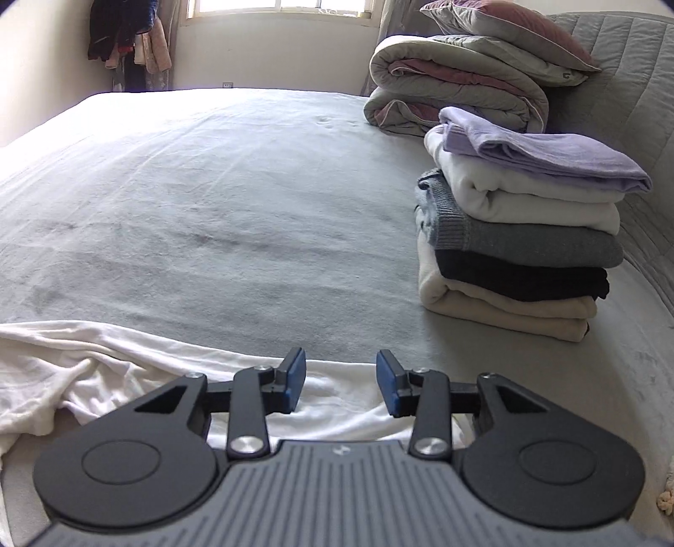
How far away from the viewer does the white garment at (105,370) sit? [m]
approximately 0.184 m
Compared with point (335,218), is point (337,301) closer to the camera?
yes
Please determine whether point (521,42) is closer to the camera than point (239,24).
yes
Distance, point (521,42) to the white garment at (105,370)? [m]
approximately 1.034 m
